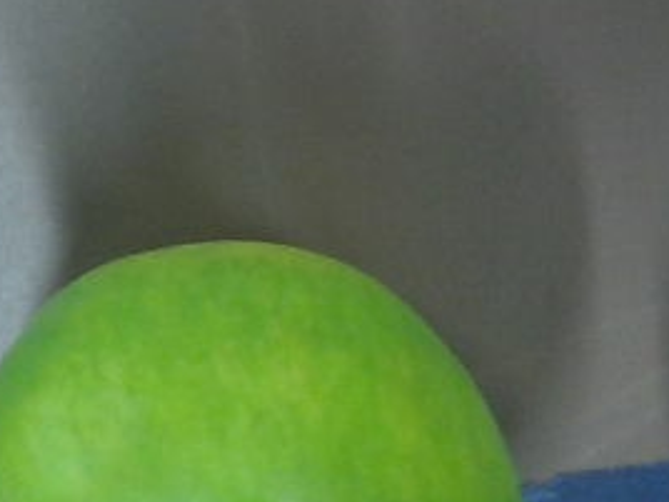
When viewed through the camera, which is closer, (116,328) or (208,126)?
(116,328)

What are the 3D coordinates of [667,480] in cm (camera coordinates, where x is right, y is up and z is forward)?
(5.2, -3.6, 19.3)

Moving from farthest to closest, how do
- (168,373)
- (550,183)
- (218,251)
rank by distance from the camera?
(550,183)
(218,251)
(168,373)

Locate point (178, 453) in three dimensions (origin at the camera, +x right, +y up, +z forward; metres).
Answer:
(-0.016, -0.021, 0.123)

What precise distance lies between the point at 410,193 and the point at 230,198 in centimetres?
2.6

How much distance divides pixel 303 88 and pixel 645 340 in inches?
2.55

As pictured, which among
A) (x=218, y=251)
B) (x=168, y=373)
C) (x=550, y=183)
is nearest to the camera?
(x=168, y=373)

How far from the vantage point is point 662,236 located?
0.583ft

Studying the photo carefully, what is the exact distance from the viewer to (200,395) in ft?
0.415

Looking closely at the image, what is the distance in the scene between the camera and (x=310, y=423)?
127 mm

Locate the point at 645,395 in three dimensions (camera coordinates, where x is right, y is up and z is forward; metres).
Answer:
(0.047, -0.022, 0.187)

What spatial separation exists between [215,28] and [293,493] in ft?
0.234

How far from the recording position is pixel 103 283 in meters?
0.146

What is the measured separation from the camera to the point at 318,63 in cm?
16.6

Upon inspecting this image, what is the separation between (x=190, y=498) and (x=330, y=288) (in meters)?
0.037

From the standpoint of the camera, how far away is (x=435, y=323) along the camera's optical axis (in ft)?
0.595

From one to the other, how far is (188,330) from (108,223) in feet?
0.147

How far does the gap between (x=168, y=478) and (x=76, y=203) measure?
63mm

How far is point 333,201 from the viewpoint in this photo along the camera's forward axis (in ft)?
0.569

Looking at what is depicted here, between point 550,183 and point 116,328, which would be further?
point 550,183

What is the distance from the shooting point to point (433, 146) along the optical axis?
17.1cm

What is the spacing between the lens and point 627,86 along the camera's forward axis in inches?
6.67
